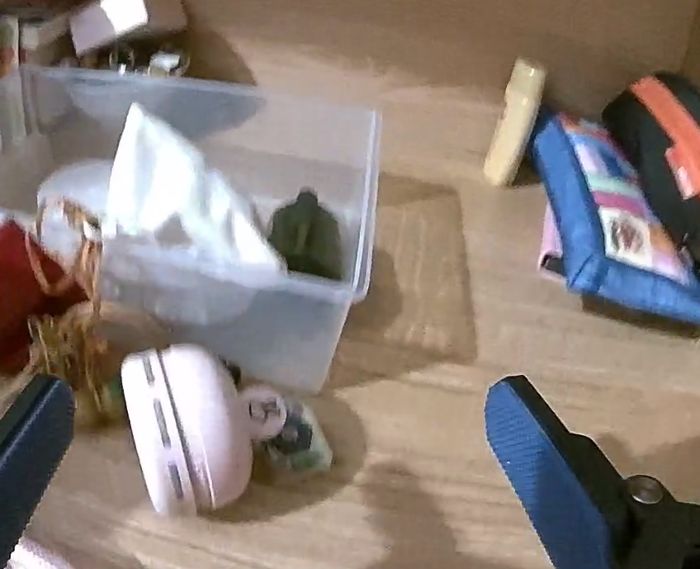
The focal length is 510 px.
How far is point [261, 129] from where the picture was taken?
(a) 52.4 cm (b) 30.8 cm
b
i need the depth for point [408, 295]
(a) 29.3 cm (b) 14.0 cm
a
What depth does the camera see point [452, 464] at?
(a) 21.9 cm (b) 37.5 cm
a
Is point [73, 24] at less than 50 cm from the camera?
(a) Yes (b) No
a
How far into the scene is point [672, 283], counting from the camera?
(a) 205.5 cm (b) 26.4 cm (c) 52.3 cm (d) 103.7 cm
b
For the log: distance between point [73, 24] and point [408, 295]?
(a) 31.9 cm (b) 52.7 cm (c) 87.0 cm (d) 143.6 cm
a
